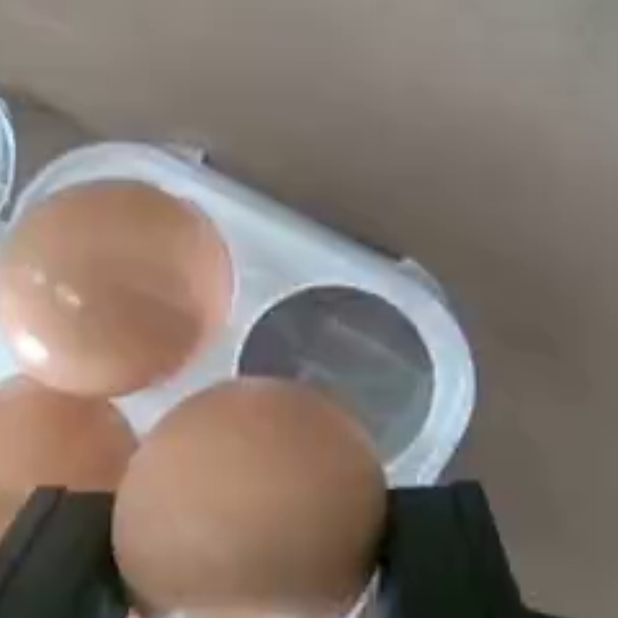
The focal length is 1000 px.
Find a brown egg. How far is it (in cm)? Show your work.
Pixel: (112, 271)
Edge pixels: (113, 181), (113, 395)
Size in pixels = 395 - 181 = 214 px
Physical size ≈ 4.1 cm
Depth = focal length × physical size / size in pixels = 1000 × 4.1 / 214 = 19.2 cm
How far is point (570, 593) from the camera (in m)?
0.24
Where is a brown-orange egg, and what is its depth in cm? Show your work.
Pixel: (248, 508)
Edge pixels: (114, 524), (382, 524)
Size in pixels = 382 - 114 = 268 px
Physical size ≈ 3.4 cm
Depth = focal length × physical size / size in pixels = 1000 × 3.4 / 268 = 12.7 cm
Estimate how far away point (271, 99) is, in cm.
23.0
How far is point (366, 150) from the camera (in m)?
0.23
